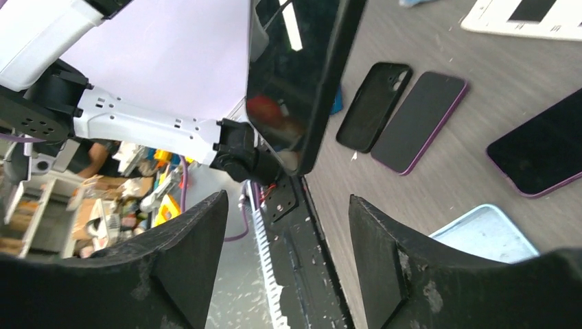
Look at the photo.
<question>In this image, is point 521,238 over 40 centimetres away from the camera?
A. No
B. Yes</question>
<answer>A.</answer>
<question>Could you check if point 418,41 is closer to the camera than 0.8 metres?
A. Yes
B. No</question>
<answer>A.</answer>
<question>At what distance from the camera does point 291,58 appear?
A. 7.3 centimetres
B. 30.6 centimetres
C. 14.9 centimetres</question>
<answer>C.</answer>
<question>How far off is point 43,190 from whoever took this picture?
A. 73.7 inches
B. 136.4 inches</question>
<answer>B.</answer>
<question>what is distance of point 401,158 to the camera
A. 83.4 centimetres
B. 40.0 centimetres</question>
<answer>B.</answer>
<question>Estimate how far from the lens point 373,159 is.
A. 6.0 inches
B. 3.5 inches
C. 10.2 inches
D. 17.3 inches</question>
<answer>D.</answer>
